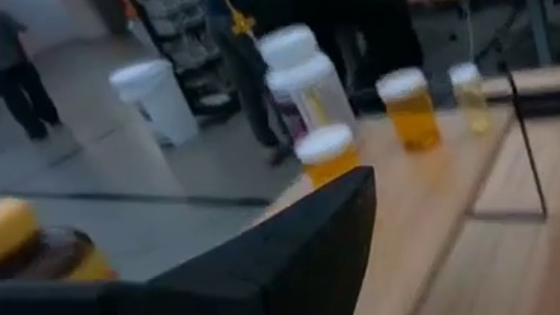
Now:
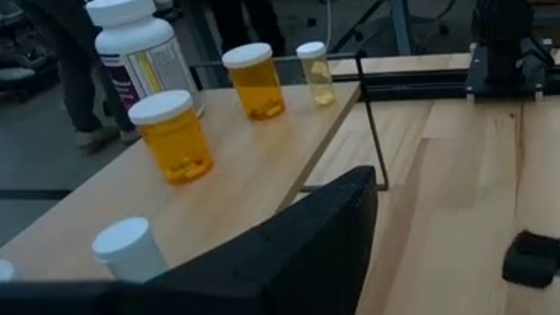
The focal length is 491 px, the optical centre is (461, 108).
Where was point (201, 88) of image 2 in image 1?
[358, 117]
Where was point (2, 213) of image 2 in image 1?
[210, 217]
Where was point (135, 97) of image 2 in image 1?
[304, 129]
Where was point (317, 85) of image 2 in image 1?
[471, 109]
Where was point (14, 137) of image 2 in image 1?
[217, 153]
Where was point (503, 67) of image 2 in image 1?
out of view
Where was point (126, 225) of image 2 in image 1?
hidden
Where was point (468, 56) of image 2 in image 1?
out of view
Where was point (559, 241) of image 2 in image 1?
out of view
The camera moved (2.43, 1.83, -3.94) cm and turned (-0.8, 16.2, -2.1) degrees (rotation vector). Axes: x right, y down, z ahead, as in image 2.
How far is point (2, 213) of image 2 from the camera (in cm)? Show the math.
Same point in image 1: (210, 217)
Lens distortion: too large to triangulate
Depth ≈ 213.4 cm
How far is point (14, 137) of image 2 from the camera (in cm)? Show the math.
Same point in image 1: (217, 153)
Lens distortion: too large to triangulate
Depth ≈ 279.5 cm
